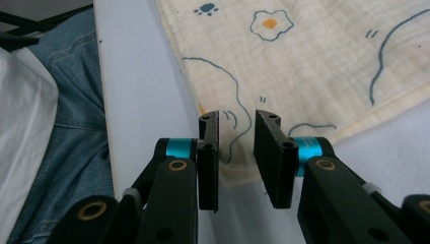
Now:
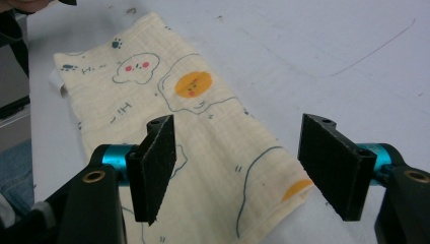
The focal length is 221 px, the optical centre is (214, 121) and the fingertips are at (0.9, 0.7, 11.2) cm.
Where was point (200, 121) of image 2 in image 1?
out of view
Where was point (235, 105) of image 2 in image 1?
out of view
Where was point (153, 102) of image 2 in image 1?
out of view
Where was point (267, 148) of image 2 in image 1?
[421, 10]
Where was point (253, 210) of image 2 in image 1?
[397, 76]
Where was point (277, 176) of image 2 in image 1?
out of view
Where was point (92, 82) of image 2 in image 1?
out of view
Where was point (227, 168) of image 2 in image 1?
[352, 35]
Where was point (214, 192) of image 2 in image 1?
[333, 58]
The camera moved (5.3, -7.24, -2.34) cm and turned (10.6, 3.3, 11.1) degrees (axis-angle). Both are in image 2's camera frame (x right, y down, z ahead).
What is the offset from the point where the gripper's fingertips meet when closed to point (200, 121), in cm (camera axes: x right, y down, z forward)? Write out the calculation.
Match in image 1: out of view, so can't triangulate
Depth ≈ 18.5 cm
Right of the camera = (x - centre x) × depth / focal length = (200 - 214) × 18.5 / 221 = -1.2 cm
Down from the camera = (y - centre y) × depth / focal length = (121 - 121) × 18.5 / 221 = 0.0 cm
Offset = (right, down, depth) - fingertips = (-1.2, 0.0, 18.5) - (0.9, 0.7, 11.2) = (-2.1, -0.7, 7.3) cm
Between the fingers? no
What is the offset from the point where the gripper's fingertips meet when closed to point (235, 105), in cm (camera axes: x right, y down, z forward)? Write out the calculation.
Match in image 1: out of view, so can't triangulate
Depth ≈ 18.0 cm
Right of the camera = (x - centre x) × depth / focal length = (235 - 214) × 18.0 / 221 = 1.7 cm
Down from the camera = (y - centre y) × depth / focal length = (105 - 121) × 18.0 / 221 = -1.3 cm
Offset = (right, down, depth) - fingertips = (1.7, -1.3, 18.0) - (0.9, 0.7, 11.2) = (0.8, -2.0, 6.8) cm
Between the fingers? no
